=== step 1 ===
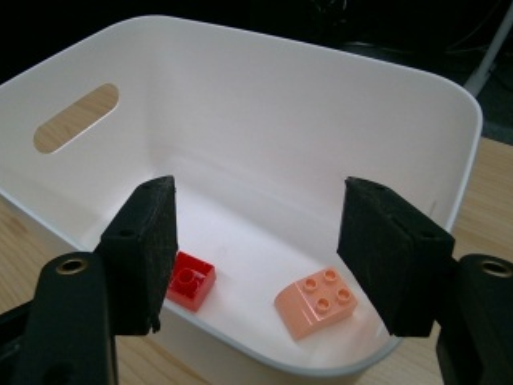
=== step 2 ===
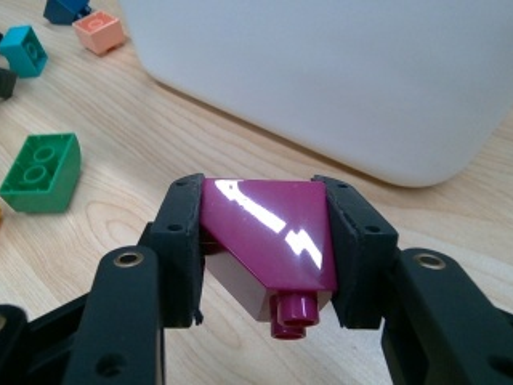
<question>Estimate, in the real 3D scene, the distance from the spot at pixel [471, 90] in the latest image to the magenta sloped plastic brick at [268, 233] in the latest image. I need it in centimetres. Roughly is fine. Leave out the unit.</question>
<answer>11</answer>
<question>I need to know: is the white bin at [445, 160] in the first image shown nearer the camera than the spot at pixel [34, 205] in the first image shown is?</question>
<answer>yep</answer>
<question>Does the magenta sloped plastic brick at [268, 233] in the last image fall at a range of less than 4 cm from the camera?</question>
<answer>nope</answer>
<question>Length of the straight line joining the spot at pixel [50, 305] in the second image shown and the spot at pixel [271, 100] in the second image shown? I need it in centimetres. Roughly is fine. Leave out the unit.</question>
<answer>16</answer>
